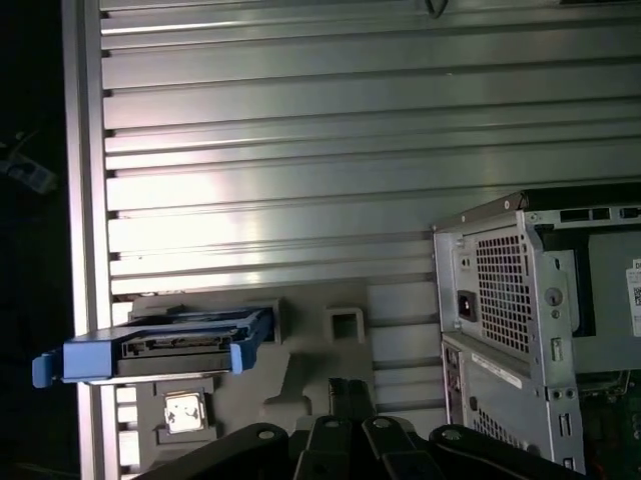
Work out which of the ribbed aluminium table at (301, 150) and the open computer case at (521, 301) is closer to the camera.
Should be the open computer case.

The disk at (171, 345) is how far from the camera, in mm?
It's about 218 millimetres away.

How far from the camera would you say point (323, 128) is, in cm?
38.1 centimetres, roughly.

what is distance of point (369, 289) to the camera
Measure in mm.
Roughly 374 millimetres from the viewpoint.

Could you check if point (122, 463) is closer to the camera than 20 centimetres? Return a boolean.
False

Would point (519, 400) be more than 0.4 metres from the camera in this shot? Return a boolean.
False

